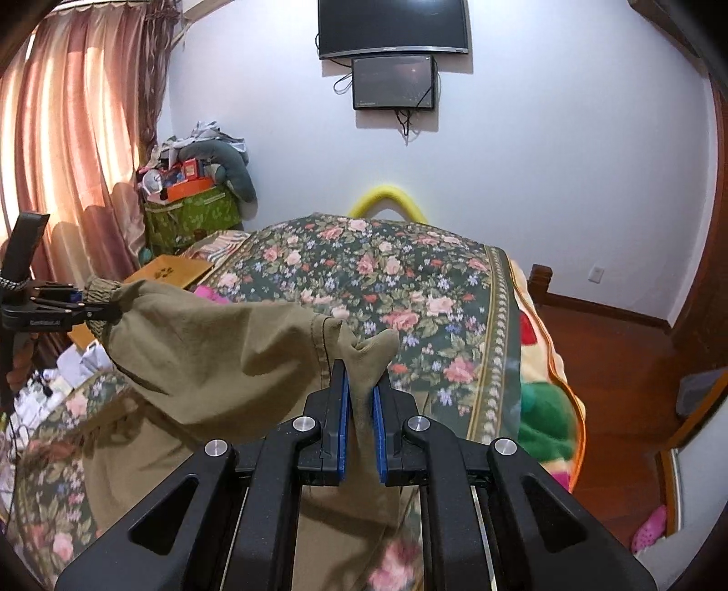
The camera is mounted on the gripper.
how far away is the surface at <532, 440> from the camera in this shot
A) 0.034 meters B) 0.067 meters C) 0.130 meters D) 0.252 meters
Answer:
D) 0.252 meters
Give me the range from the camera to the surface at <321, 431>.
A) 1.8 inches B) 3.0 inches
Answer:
B) 3.0 inches
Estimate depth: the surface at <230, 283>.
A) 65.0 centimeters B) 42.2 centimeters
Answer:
A) 65.0 centimeters
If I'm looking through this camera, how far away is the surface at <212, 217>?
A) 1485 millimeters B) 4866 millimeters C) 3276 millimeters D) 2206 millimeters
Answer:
A) 1485 millimeters
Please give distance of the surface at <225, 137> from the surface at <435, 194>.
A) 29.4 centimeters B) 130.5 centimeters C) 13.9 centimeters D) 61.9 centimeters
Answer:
B) 130.5 centimeters
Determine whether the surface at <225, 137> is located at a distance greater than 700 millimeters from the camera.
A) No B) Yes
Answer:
B) Yes
